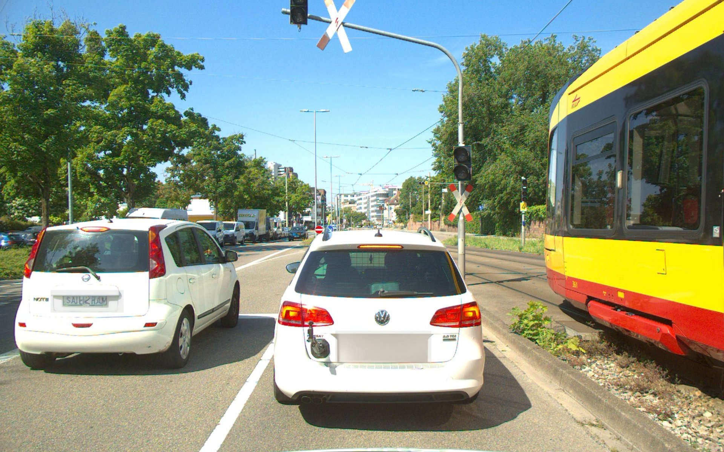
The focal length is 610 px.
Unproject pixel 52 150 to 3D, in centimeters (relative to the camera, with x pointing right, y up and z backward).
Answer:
(-1182, 258, -2278)

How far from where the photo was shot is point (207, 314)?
7.22 m

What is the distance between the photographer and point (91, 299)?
5.71m

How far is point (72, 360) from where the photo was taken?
20.4 feet

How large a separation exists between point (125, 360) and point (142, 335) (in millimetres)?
1105

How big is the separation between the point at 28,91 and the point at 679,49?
2386 centimetres

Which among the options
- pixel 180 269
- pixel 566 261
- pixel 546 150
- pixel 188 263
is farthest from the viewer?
pixel 546 150

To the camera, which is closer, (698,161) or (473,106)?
(698,161)

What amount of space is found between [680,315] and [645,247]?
0.82 metres

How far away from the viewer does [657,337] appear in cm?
655

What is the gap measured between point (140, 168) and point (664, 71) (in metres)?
31.4

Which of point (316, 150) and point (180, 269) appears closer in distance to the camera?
point (180, 269)

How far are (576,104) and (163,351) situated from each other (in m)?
5.93

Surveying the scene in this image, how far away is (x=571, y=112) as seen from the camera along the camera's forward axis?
27.4 ft

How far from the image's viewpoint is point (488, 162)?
55356mm

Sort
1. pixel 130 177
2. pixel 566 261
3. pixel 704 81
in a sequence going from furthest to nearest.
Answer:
pixel 130 177
pixel 566 261
pixel 704 81

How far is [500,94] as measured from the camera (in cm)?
5819

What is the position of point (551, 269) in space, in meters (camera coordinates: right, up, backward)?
(2.80, -0.68, -9.29)

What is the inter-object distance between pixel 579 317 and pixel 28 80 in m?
22.5

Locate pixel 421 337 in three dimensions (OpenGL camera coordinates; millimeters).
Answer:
(386, -789, -4370)

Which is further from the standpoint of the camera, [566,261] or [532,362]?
[566,261]

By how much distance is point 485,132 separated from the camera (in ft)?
183

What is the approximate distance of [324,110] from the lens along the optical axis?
160 feet
